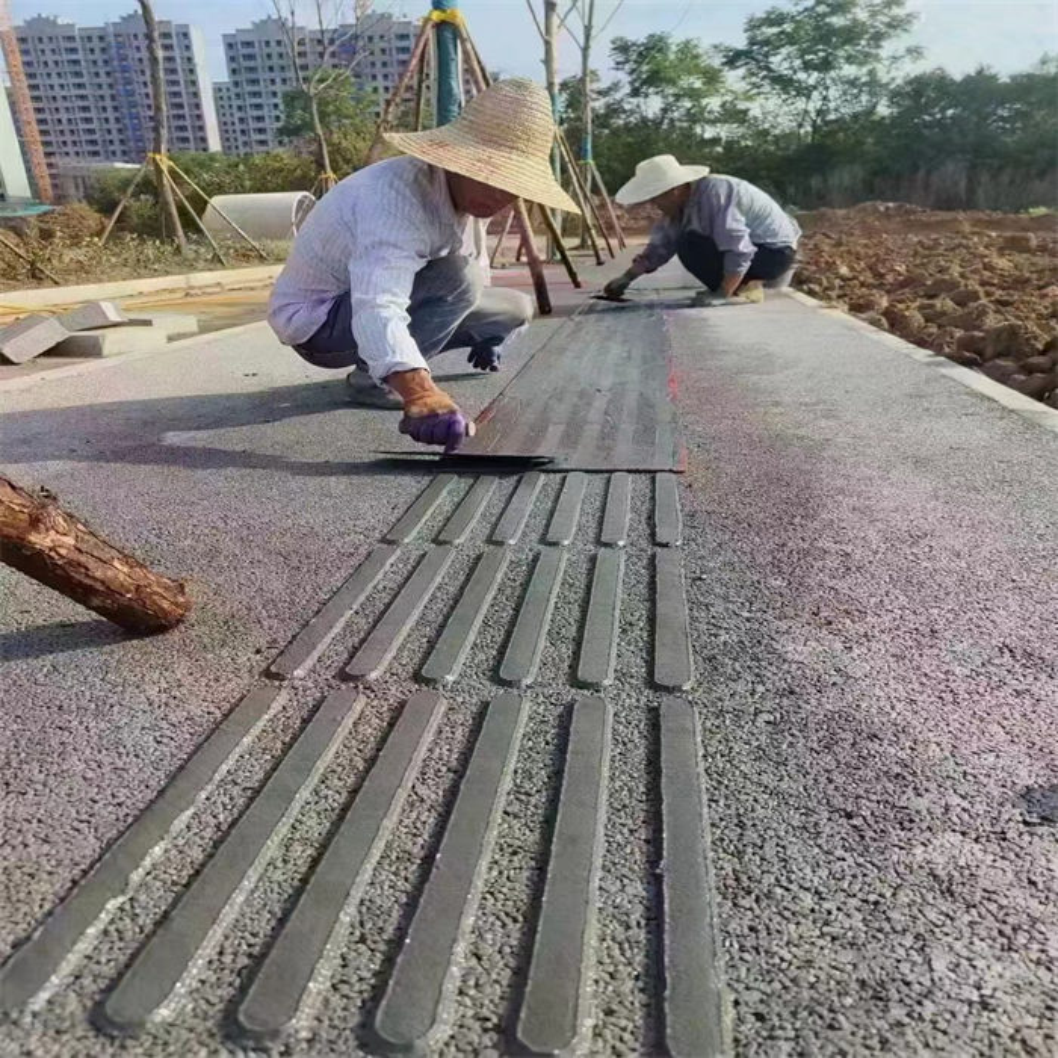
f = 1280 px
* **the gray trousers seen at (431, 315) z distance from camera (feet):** 10.4
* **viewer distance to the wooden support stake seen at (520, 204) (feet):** 14.8
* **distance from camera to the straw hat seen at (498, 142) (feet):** 9.2
